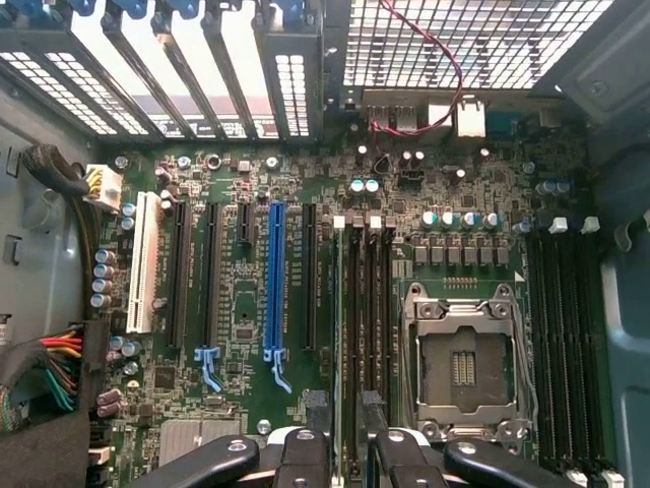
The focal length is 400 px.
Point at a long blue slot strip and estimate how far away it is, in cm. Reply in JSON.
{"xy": [274, 351], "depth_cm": 23.9}
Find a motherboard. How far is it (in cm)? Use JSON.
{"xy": [269, 275], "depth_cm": 25.0}
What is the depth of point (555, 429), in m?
0.24
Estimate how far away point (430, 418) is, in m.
0.24
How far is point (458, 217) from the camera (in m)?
0.26
